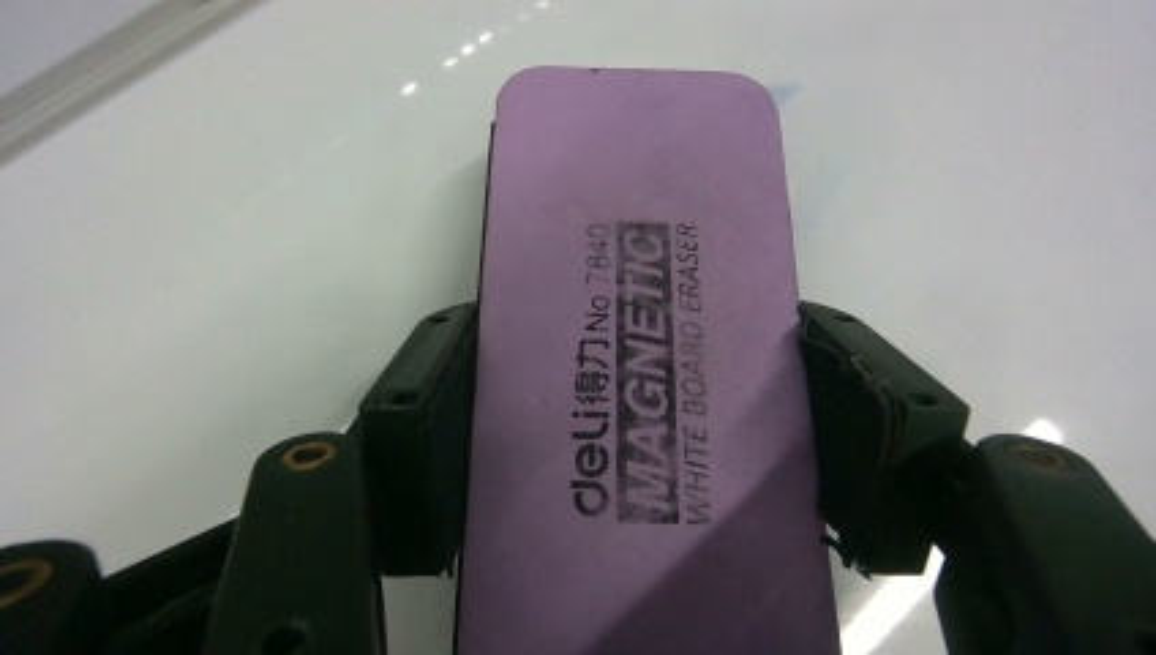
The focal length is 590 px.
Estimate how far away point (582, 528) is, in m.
0.076
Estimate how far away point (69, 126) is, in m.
0.144
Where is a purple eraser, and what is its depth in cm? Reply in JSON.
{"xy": [644, 525], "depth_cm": 7.6}
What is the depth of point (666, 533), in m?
0.076
